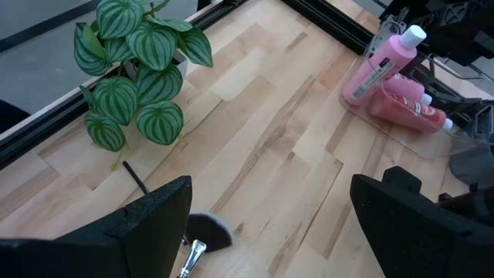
Q: Of the two upright gridlines in a rule-of-thirds overlay, which one, left or right, is more distant from the pink squeeze bottle located at (395, 54)?
1) right
2) left
A: 2)
Q: Is pulling the plant to the right in the photo a way to move it away from the pink squeeze bottle located at (395, 54)?
1) no
2) yes
A: 1)
Q: A person stands in front of the camera, facing it. Which of their hands, left or right, is farther from the plant?
1) right
2) left
A: 2)
